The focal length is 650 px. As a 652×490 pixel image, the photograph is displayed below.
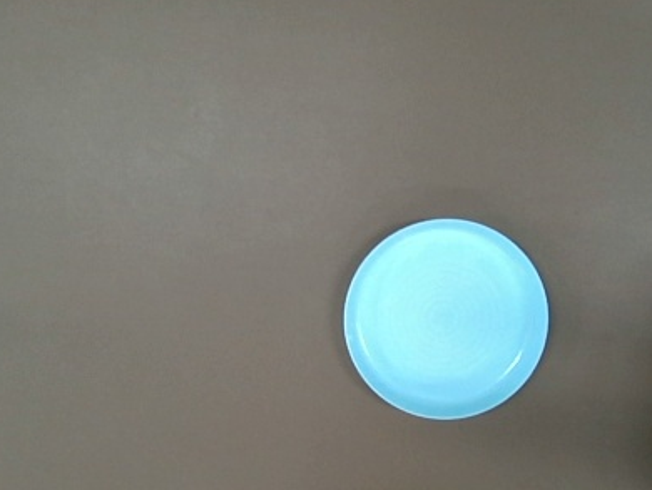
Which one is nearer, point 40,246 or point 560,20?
point 560,20

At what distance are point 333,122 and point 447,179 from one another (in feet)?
0.39

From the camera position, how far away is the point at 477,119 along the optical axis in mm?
608

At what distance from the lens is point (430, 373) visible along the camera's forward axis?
607 mm

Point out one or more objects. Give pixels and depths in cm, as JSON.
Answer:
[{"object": "blue plate", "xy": [445, 318], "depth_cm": 60.4}]

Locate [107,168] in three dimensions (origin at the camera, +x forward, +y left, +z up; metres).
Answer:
(0.638, 0.211, 0.073)

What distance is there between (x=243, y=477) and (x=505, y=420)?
0.27 meters

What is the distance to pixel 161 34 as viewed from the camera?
63.1 cm

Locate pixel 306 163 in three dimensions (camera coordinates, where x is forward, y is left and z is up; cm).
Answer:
(62.1, 1.8, 7.6)

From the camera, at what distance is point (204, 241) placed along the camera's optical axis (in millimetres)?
631

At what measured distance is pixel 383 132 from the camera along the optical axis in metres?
0.61

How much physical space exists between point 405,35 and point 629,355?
0.36m

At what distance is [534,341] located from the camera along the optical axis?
1.941ft

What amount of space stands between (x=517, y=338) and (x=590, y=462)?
14.4 centimetres

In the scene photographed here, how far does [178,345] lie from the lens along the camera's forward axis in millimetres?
635

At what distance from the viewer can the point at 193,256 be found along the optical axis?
63.2 cm
